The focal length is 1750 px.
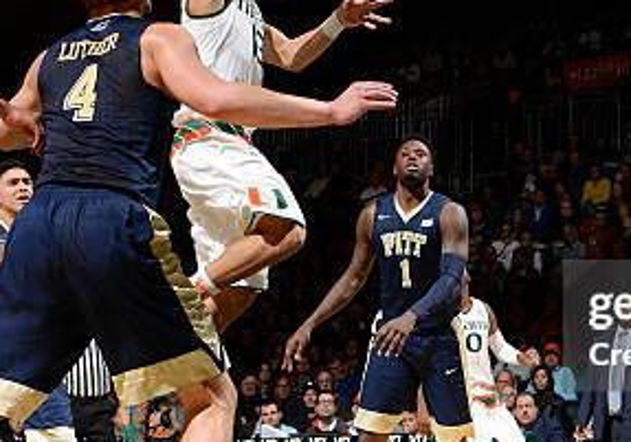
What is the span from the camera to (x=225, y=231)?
7.60m

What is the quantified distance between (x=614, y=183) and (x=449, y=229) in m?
11.9

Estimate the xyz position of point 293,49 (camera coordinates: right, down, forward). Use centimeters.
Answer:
(-10, -79, 811)

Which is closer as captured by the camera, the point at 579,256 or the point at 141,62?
the point at 141,62

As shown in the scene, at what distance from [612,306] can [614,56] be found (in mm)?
7126

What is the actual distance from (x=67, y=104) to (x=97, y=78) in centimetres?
13

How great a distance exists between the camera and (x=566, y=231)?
20.9 metres

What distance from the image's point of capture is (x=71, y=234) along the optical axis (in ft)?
17.7

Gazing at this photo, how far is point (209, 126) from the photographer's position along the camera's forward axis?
7622 mm

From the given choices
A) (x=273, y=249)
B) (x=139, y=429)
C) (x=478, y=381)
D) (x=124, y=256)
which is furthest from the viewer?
(x=139, y=429)

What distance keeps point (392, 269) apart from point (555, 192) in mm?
12019

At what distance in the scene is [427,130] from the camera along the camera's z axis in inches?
1001

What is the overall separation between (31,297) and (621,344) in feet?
32.4

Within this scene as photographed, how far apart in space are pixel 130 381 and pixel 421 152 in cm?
520

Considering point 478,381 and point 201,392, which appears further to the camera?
point 478,381

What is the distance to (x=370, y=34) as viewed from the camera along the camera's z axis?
28573 millimetres

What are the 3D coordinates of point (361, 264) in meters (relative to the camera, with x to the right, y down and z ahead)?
(0.28, 0.26, 10.44)

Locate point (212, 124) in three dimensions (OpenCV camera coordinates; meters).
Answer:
(-0.45, -0.42, 7.63)

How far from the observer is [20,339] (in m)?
5.49

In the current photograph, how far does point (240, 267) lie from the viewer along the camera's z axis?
24.2 ft

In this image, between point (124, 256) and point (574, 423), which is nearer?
point (124, 256)

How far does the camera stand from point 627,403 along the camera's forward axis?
14185 millimetres

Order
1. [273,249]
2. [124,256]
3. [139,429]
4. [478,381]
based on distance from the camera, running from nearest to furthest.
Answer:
1. [124,256]
2. [273,249]
3. [478,381]
4. [139,429]
